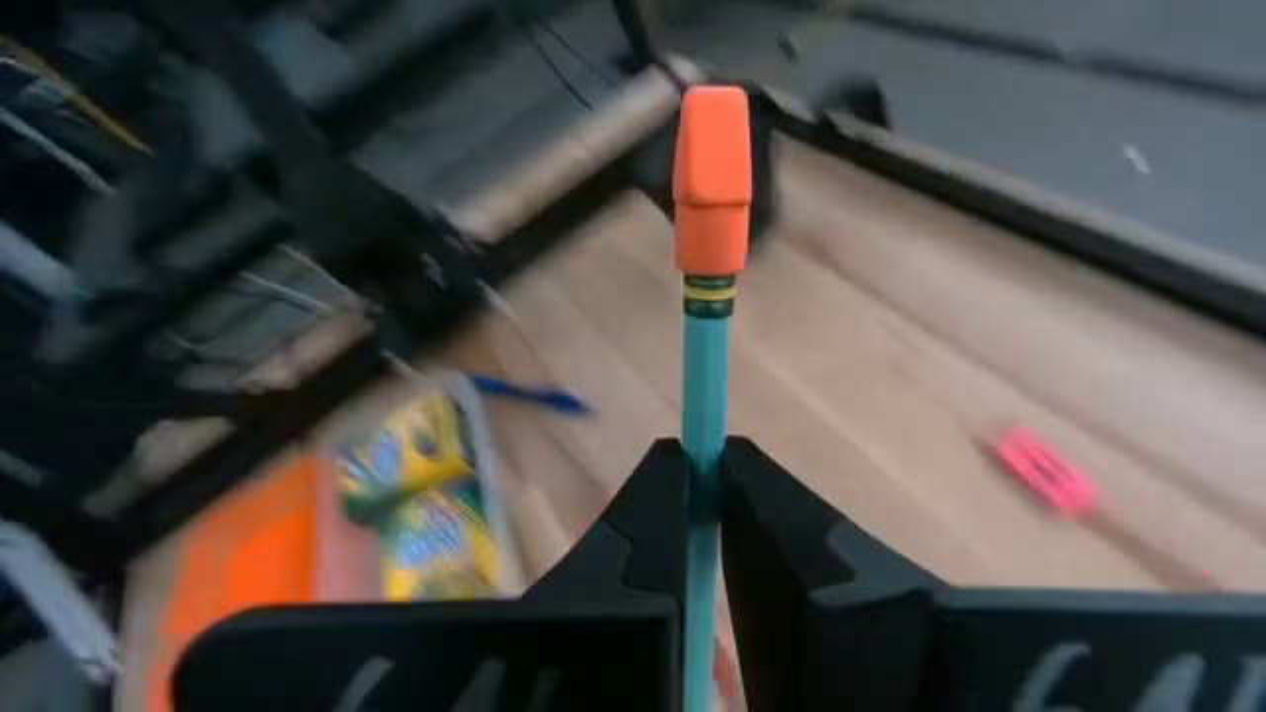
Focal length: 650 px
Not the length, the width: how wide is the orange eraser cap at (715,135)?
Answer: 10 mm
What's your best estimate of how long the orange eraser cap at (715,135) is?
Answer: 26 mm
